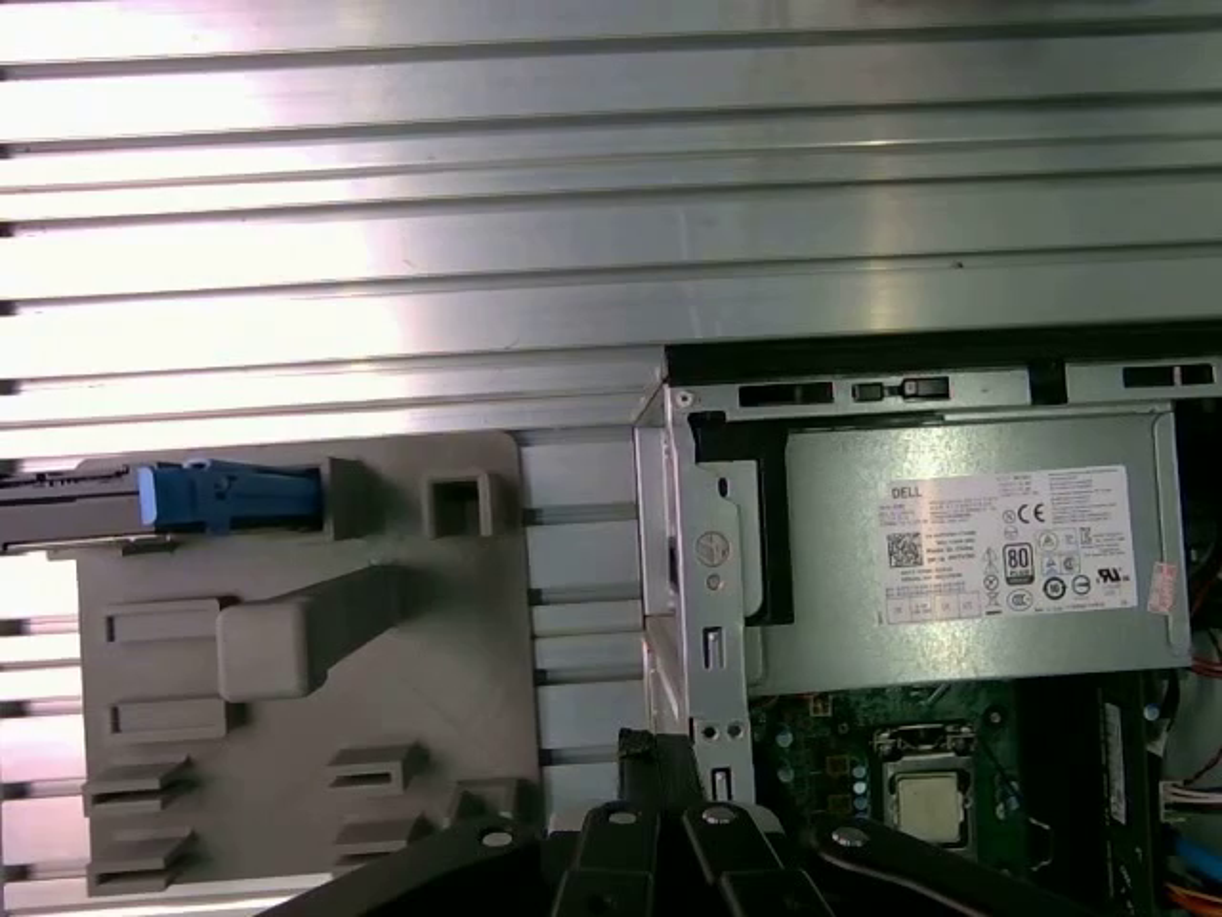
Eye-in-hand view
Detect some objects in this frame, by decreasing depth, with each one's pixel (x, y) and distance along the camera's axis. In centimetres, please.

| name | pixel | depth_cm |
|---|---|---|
| green motherboard | [938, 765] | 35.4 |
| computer processor | [928, 772] | 35.1 |

